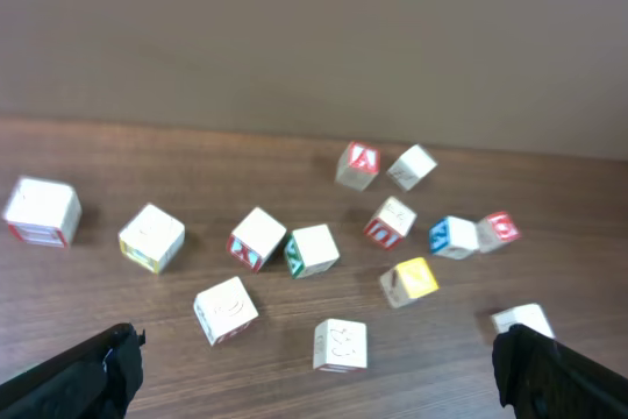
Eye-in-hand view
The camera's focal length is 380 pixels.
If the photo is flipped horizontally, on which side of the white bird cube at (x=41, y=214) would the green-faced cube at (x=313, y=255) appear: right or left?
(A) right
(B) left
B
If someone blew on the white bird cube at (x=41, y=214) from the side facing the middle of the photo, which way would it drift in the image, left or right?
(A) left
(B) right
A
